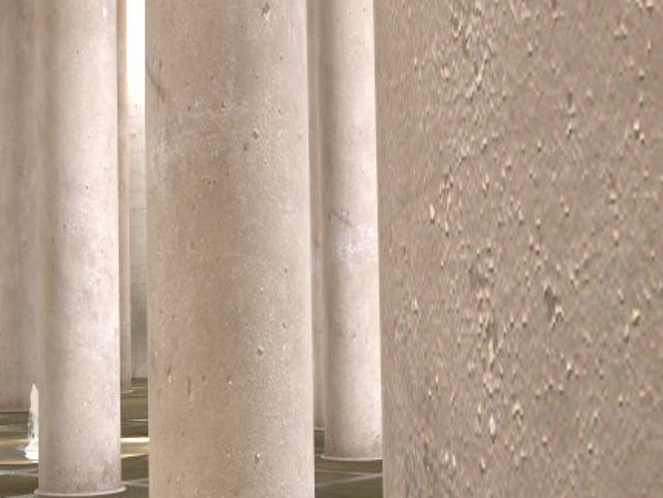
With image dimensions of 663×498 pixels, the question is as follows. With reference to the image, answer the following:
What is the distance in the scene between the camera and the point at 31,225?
2599cm

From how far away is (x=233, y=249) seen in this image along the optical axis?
6.30 meters

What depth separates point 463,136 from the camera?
150 centimetres

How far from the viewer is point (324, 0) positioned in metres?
16.2

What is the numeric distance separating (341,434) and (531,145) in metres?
14.7

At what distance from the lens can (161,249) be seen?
6430 mm

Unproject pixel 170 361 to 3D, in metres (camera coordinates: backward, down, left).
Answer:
(-6.36, 0.52, 0.75)

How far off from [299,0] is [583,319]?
5.39 metres

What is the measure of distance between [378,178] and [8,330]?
24845 millimetres

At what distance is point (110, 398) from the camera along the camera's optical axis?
43.7 ft

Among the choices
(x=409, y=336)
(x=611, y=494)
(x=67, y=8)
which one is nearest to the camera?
(x=611, y=494)

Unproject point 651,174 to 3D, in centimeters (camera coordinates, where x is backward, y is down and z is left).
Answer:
(-137, -7, -32)

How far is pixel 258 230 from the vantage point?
6334 mm

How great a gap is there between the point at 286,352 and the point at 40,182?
7576 millimetres

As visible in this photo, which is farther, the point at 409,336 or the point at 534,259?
the point at 409,336

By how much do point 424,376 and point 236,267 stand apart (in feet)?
15.7

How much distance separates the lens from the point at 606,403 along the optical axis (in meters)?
1.38

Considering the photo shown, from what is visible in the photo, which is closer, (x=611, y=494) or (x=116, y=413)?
(x=611, y=494)

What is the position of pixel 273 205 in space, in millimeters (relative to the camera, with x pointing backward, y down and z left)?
(-6382, -202, 270)

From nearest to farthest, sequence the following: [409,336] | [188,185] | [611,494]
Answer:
[611,494], [409,336], [188,185]

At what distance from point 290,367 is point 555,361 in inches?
198

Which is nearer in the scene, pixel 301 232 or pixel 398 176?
pixel 398 176

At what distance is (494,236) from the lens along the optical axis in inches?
57.5
